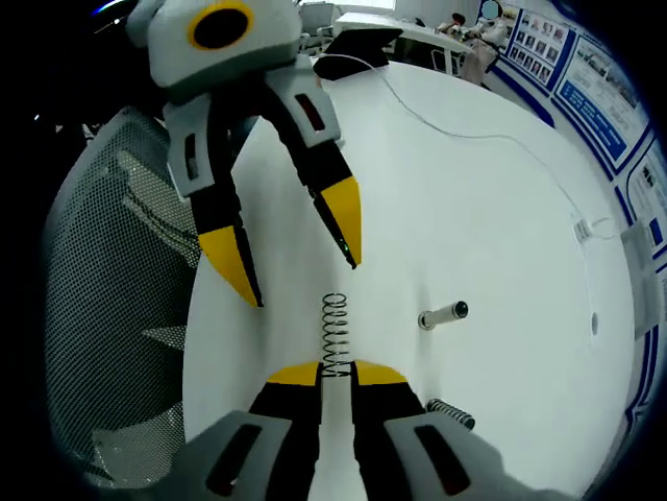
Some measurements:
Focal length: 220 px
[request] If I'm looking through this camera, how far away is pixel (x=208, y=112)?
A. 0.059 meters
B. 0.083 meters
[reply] B. 0.083 meters
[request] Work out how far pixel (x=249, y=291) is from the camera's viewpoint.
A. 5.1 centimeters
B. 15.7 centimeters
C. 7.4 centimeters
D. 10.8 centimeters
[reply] D. 10.8 centimeters
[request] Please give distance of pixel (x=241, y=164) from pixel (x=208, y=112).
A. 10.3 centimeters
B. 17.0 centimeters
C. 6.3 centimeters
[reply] B. 17.0 centimeters
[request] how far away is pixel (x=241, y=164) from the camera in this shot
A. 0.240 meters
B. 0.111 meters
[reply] A. 0.240 meters
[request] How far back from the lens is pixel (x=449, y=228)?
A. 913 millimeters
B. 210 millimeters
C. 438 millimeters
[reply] B. 210 millimeters
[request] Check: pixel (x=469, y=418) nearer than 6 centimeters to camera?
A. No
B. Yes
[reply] A. No
